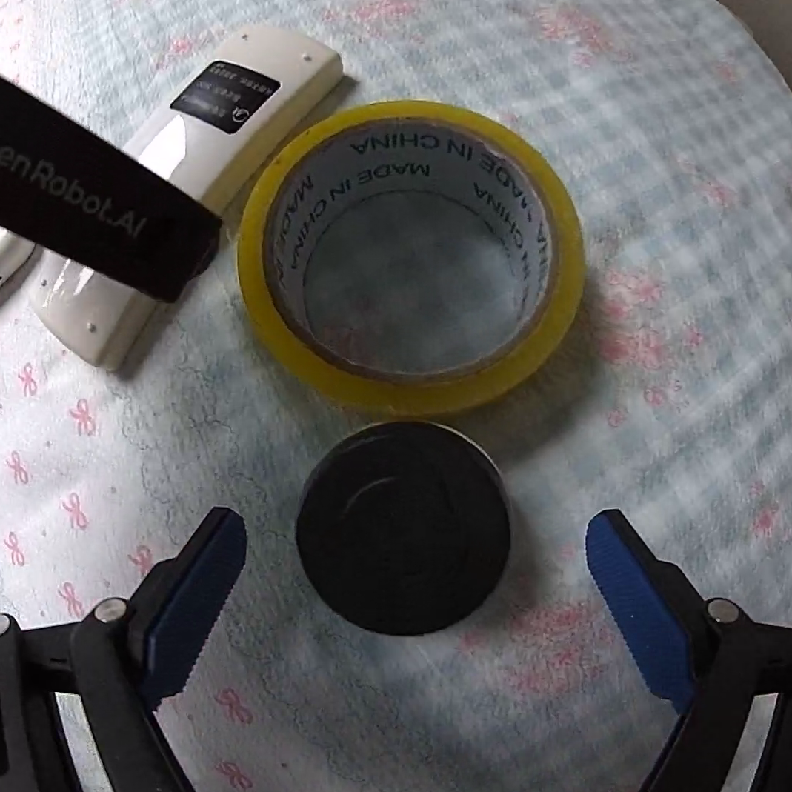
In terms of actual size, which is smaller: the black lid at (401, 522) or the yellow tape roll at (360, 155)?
black lid
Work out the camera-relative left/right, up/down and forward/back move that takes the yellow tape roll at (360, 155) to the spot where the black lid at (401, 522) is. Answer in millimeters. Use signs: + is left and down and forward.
(-14, 102, -26)
